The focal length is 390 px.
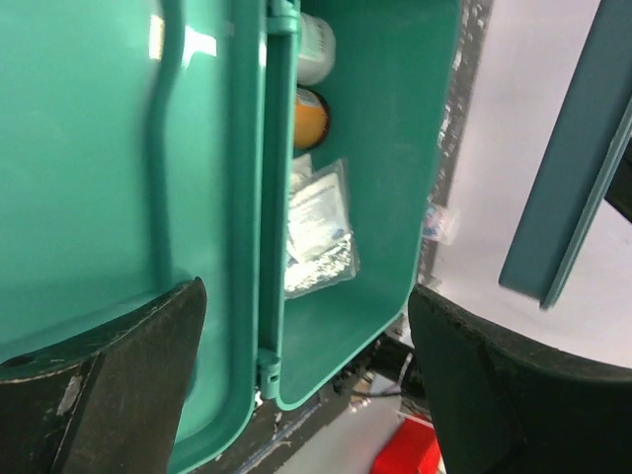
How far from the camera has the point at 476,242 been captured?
77.0cm

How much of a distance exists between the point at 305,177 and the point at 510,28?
0.64 metres

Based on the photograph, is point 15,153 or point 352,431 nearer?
point 15,153

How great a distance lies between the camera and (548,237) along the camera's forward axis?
0.648 ft

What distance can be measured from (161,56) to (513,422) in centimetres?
13.6

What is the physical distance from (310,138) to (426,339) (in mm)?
194

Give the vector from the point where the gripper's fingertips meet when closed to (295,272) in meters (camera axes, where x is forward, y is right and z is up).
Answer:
(0.100, -0.007, -0.002)

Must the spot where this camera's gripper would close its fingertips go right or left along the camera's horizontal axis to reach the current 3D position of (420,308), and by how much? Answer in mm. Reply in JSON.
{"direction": "right", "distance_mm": 39}

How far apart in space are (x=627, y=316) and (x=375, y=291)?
0.61 metres

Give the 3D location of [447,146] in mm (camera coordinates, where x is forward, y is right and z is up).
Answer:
(656, 236, 158)

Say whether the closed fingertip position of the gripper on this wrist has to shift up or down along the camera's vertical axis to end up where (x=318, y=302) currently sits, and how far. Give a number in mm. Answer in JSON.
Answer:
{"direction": "down", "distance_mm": 28}

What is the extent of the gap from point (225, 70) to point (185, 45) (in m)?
0.01

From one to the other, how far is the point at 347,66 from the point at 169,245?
20.5 cm

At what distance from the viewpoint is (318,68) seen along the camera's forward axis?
277 millimetres

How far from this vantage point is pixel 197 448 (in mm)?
169

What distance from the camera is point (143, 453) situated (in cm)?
9.6

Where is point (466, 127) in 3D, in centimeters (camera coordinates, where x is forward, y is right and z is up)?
(71.0, 29.1, 20.6)

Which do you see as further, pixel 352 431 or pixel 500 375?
pixel 352 431

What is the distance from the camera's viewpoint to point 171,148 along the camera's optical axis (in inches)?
5.17

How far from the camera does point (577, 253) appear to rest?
193 mm

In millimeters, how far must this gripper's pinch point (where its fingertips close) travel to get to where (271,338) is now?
36

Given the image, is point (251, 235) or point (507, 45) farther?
point (507, 45)

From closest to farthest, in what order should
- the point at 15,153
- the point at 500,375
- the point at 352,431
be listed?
the point at 500,375 → the point at 15,153 → the point at 352,431

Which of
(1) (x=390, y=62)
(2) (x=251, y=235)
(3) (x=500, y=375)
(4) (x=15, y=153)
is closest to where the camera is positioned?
(3) (x=500, y=375)

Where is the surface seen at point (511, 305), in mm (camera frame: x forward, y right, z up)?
(757, 398, -130)

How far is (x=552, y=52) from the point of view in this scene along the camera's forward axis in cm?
64.3

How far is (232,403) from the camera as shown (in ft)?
0.59
